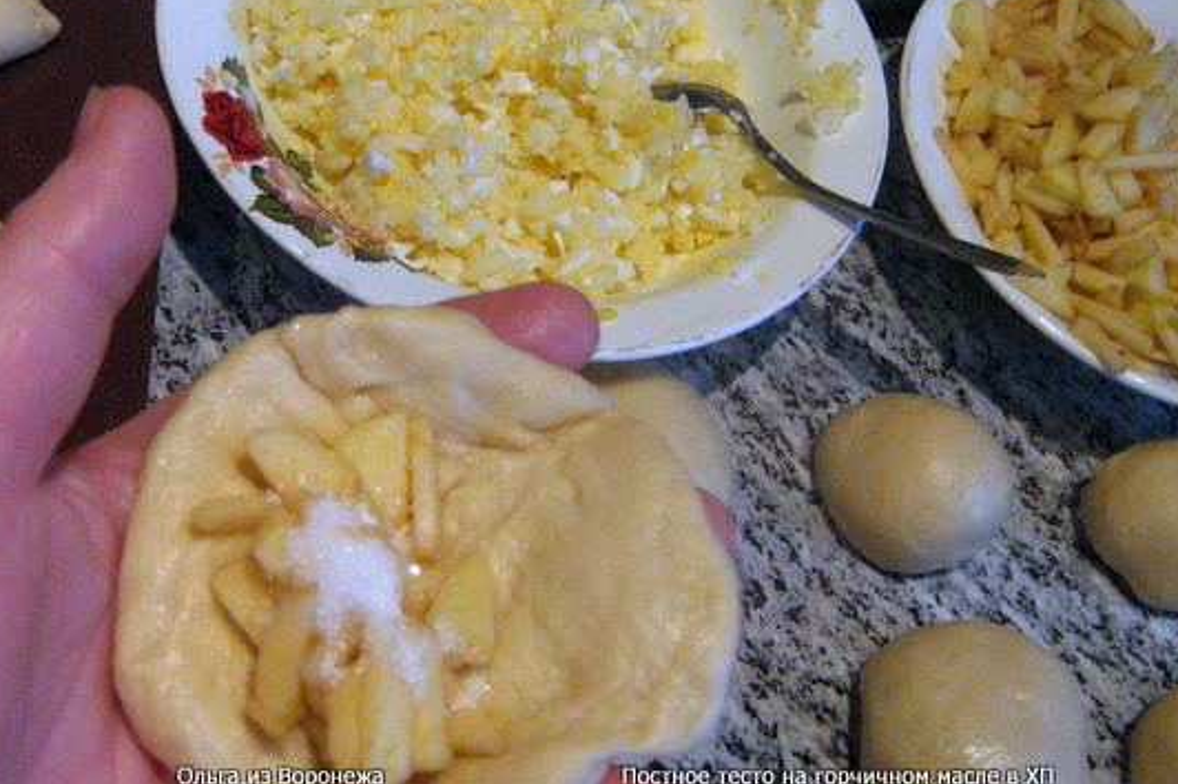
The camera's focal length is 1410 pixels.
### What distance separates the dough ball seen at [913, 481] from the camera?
38.6 cm

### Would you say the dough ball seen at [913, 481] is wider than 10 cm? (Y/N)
N

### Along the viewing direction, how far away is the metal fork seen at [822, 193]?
39.8 cm

